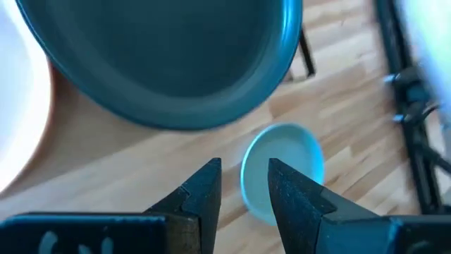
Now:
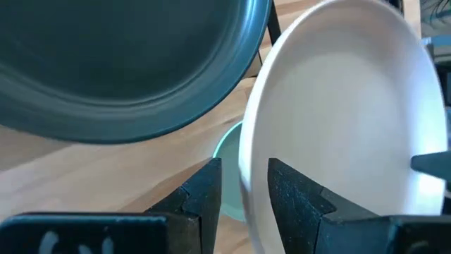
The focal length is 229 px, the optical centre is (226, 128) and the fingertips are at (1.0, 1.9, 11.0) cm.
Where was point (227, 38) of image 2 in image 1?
[269, 45]
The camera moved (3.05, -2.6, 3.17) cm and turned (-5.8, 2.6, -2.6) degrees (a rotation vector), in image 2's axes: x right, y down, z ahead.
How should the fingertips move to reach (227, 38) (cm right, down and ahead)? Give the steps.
Same point in image 1: (269, 45)
Lens distortion: small
Without the rotation = (269, 45) rotated by (5.8, -2.6, 2.6) degrees = (264, 20)
Parallax in x = 264 − 227 = 37 px
Pixels from centre = 264 − 226 = 38 px
Depth = (focal length × move right − pixels from centre × move ahead) / parallax = (229 × 3.05 − 38 × 3.17) / 37 = (698.45 − 120.46) / 37 = 577.99 / 37 = 15.6 cm
Right of the camera = (x − centre x) × depth / focal length = (227 − 226) × 15.6 / 229 = 0.1 cm
Down from the camera = (y − centre y) × depth / focal length = (38 − 128) × 15.6 / 229 = -6.1 cm
Offset = (right, down, depth) − fingertips = (0.1, -6.1, 15.6) − (1.0, 1.9, 11.0) = (-0.9, -8.0, 4.6) cm
Between the fingers? no
